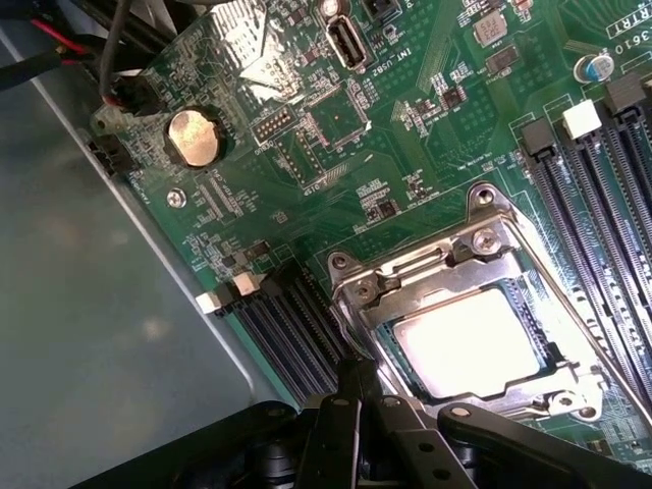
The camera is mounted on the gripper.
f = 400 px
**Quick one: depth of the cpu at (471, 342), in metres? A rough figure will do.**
about 0.15 metres

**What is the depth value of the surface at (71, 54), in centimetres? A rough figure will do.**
about 13 centimetres

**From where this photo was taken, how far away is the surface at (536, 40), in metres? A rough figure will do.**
about 0.11 metres

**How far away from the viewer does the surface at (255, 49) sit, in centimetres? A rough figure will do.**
about 13 centimetres

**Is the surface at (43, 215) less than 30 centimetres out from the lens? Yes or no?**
yes

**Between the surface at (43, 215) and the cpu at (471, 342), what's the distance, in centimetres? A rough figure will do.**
about 15 centimetres

